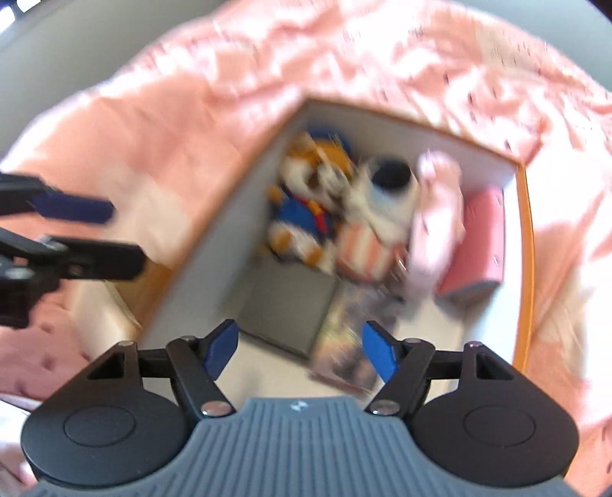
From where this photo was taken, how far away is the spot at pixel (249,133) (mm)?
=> Close to 367 mm.
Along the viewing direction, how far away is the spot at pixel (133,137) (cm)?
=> I'd estimate 34.9 cm.
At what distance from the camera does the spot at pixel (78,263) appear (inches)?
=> Estimated at 4.7 in.
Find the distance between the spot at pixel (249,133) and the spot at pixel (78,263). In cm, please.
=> Close to 30.7 cm.
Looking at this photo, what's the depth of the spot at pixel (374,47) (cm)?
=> Around 46.1 cm.
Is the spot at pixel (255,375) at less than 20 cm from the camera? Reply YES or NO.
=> NO
